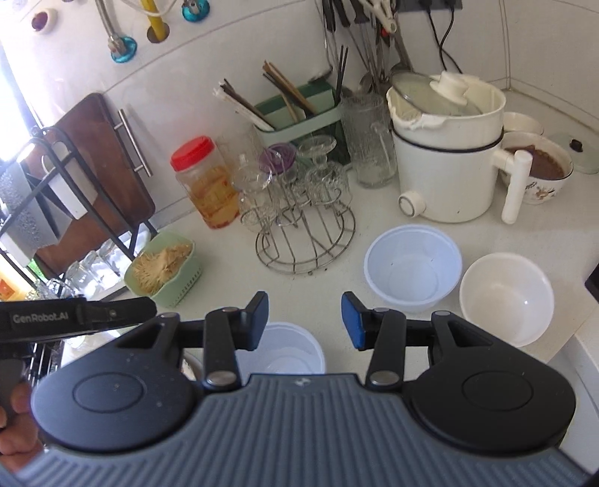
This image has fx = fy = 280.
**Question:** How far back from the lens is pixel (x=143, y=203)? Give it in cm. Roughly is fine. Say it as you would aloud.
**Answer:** forty-nine centimetres

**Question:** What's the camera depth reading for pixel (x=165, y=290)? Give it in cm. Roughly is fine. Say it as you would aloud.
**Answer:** thirty-eight centimetres

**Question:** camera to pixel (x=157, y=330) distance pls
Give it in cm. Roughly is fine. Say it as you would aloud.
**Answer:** eight centimetres

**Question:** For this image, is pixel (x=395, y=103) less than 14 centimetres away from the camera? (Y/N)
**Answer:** N

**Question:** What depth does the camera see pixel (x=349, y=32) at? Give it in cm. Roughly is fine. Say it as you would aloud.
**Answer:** forty-three centimetres

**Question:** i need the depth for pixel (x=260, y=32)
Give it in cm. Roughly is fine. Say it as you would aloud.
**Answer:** forty-three centimetres

